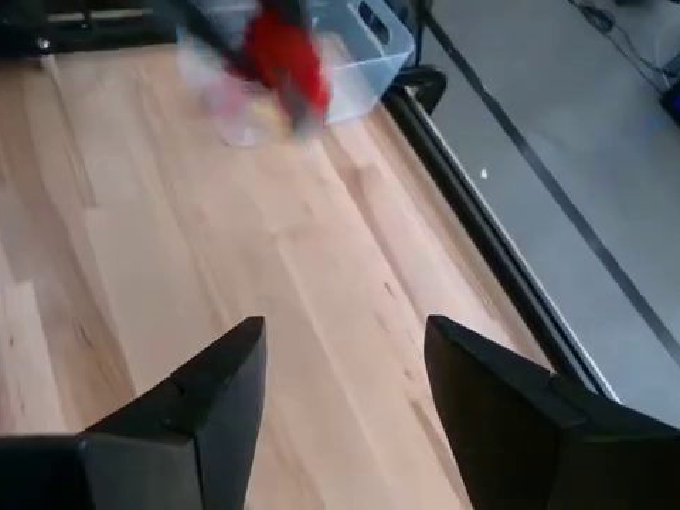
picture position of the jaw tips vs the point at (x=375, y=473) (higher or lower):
higher
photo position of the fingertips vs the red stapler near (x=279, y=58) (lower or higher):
lower
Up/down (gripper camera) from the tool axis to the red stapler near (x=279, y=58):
up
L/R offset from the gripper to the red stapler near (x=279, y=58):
2.0 cm to the left
